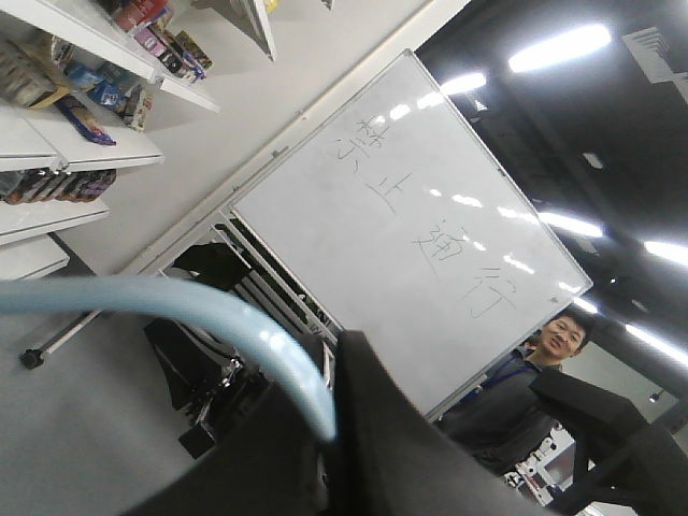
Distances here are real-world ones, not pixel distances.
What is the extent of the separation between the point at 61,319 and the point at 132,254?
0.42 meters

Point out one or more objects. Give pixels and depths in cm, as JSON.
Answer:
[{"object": "hinged blue handle", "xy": [214, 306], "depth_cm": 8.0}]

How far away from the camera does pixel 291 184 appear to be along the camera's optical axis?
1.96 meters

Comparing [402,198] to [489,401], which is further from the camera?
[489,401]

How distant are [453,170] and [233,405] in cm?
166.4

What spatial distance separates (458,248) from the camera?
6.633ft

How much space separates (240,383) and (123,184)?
2.04 meters

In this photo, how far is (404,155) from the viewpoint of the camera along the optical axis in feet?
6.35

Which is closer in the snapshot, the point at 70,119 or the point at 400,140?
the point at 70,119

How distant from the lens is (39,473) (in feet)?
4.94

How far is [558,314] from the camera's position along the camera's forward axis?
222.9 cm

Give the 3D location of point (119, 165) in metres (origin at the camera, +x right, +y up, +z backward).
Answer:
(-0.623, 0.210, -1.587)

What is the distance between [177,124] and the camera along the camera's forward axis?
2241 mm

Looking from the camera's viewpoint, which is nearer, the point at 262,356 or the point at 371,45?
the point at 262,356

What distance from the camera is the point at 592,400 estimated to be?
164.2cm

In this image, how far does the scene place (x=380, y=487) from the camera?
0.213 feet

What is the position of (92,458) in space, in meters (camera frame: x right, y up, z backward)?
(-0.760, -0.715, -1.724)

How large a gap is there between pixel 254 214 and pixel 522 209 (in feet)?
3.30
